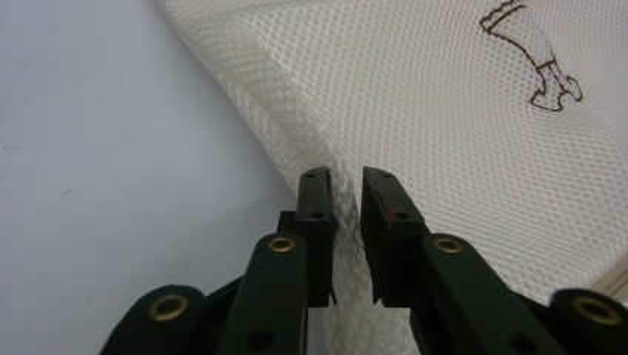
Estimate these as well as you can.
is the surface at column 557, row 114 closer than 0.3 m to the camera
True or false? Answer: true
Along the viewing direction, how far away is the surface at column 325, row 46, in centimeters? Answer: 16.4
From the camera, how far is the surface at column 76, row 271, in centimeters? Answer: 11.2
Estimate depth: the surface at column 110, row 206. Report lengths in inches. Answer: 5.0
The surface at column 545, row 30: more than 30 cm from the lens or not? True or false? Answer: false
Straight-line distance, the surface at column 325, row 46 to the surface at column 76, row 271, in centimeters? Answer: 14.4
